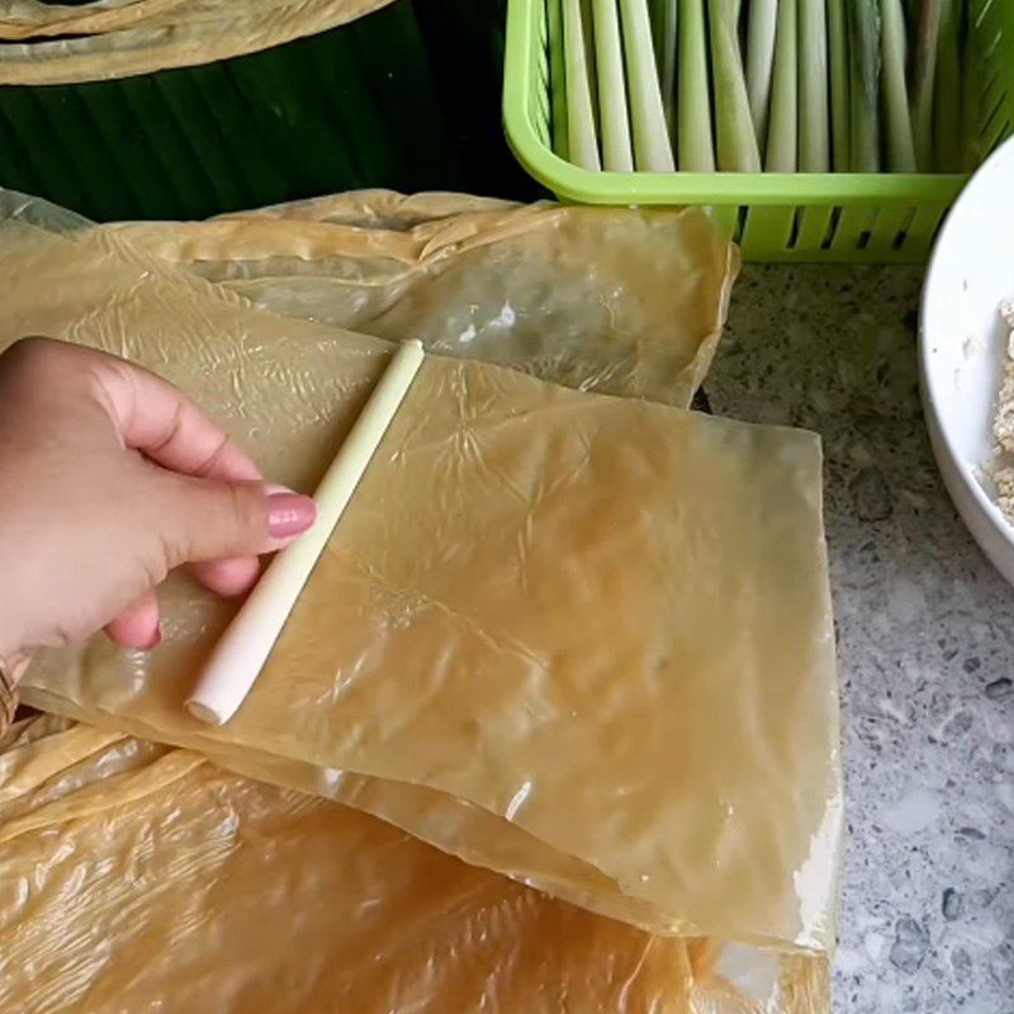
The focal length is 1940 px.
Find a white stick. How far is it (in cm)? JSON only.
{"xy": [301, 554], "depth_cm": 61.2}
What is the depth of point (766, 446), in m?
0.637
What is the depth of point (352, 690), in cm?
59.8
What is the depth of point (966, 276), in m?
0.650
